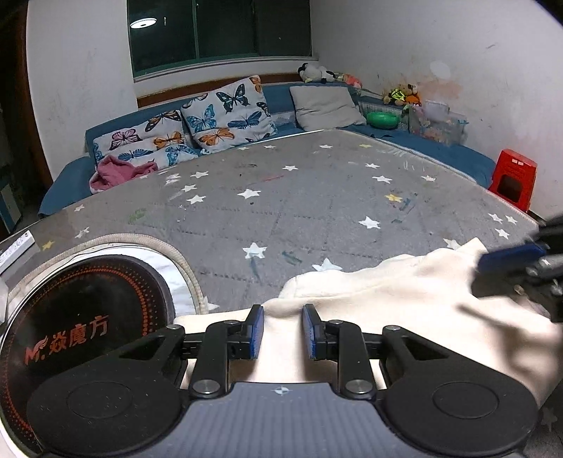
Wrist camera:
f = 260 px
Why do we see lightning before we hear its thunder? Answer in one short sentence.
Light travels much faster than sound.
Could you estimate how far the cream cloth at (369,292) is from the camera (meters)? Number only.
0.18
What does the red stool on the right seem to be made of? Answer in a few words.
Red plastic
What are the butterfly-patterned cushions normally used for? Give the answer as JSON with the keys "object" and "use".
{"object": "butterfly-patterned cushions", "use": "leaning or resting on comfortably while sitting or lying down"}
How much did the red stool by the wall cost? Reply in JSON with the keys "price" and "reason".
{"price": null, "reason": "The photo doesn't show what the stool cost, so I can't tell."}
